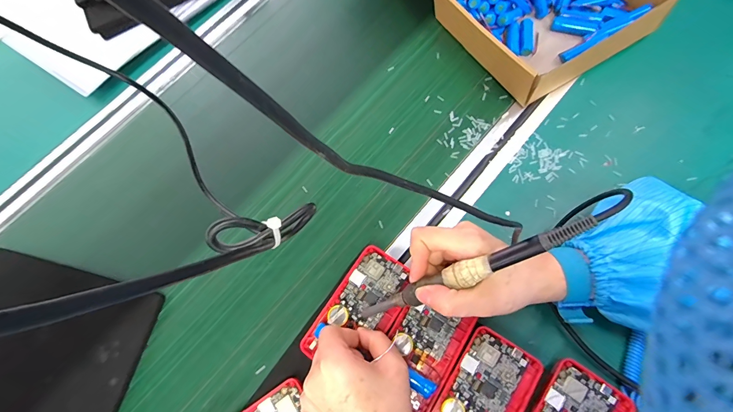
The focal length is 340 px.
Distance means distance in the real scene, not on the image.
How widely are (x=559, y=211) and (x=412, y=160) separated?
16.7cm

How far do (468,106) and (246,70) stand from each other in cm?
34.7

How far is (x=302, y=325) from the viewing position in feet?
1.167

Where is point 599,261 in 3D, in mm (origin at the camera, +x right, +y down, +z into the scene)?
(187, 45, 271)

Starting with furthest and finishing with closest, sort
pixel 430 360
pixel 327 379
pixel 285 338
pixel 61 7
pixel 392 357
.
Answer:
pixel 61 7
pixel 285 338
pixel 430 360
pixel 392 357
pixel 327 379

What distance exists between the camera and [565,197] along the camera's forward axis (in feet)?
1.185

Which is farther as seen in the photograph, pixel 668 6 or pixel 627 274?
pixel 668 6

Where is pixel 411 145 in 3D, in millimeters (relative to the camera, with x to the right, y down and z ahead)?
(54, -74, 411)

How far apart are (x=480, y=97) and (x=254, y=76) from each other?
1.153ft

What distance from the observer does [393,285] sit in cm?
33.4

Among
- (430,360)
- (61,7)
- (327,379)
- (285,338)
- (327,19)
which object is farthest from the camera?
(61,7)

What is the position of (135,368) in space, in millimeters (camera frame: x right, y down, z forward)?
(-249, 175, 363)

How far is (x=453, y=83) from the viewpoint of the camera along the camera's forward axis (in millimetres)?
437

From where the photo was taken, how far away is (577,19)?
429 millimetres

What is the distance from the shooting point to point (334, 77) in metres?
0.572

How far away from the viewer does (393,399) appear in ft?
0.822

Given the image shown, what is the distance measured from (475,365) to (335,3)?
53.5 centimetres

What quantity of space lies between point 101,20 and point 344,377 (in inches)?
24.20

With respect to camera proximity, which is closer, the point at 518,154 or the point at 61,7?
the point at 518,154

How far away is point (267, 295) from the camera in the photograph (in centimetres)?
37.7

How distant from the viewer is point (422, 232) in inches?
10.79

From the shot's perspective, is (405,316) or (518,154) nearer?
(405,316)

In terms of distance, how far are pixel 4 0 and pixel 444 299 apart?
888 millimetres
